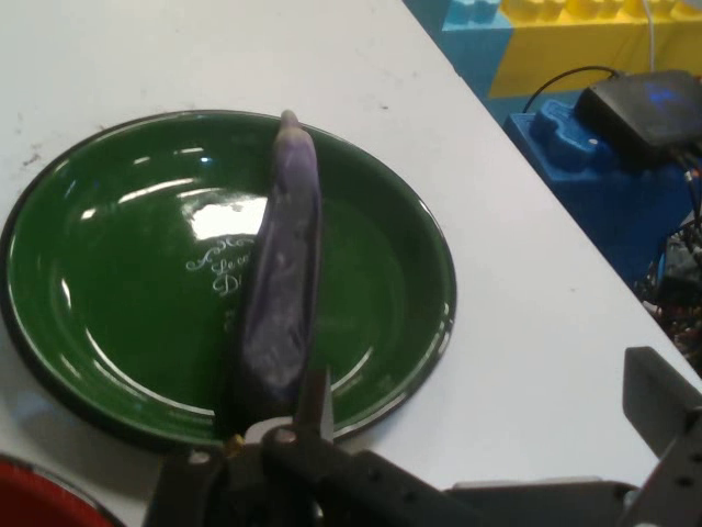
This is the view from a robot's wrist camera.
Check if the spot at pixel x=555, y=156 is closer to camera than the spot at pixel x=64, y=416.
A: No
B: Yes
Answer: A
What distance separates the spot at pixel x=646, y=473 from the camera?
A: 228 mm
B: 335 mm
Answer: B
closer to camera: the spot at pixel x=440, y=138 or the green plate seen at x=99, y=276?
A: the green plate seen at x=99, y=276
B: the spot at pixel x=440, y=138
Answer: A
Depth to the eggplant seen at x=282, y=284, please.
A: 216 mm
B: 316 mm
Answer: B
